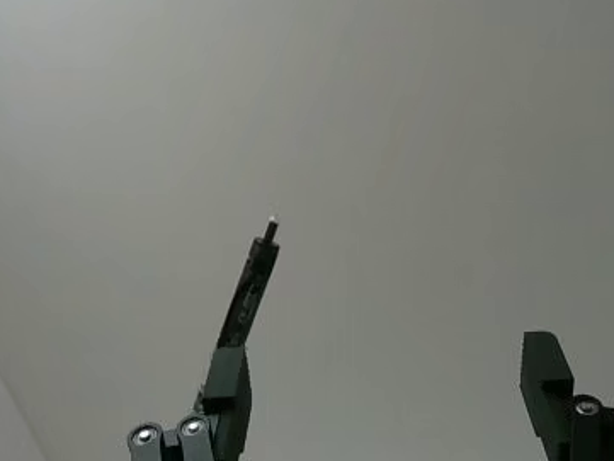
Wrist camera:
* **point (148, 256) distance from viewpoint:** 63.1 centimeters
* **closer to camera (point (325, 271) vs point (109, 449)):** Point (325, 271)
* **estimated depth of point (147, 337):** 69.4 centimeters
